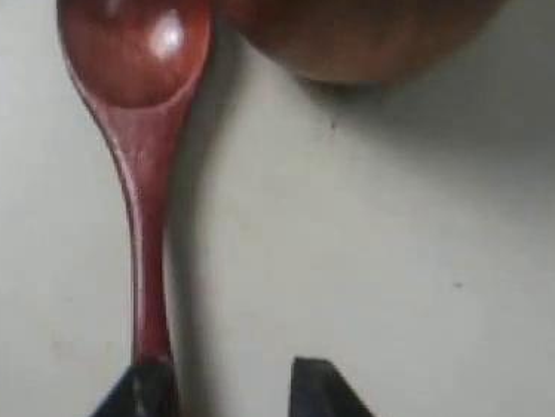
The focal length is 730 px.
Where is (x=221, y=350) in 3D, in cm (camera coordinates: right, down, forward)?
(-1.4, 3.5, 18.0)

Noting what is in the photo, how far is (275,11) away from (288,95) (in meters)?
0.05

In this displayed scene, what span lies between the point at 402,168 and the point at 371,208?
0.01 meters

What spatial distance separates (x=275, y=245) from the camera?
0.608 feet

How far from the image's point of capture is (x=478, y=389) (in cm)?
17.9

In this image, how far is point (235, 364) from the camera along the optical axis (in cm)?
17.9

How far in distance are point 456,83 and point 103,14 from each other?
0.09 meters

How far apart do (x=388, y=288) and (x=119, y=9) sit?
0.10 meters

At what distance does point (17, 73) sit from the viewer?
0.634 ft

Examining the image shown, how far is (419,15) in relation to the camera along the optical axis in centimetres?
13.6

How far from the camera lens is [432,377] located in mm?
179

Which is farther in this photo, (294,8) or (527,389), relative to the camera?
(527,389)

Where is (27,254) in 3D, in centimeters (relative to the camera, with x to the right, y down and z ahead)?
(-6.4, 1.2, 18.4)

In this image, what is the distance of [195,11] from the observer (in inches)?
7.22

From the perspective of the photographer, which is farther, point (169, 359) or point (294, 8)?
point (169, 359)

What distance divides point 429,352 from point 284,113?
0.231ft

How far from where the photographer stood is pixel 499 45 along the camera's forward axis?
19.6 cm

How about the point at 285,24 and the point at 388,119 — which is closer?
the point at 285,24

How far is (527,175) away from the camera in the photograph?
0.19 m

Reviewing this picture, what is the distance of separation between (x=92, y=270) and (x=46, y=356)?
0.078 ft

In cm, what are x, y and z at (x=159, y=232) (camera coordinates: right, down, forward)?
(-2.9, 0.6, 17.7)
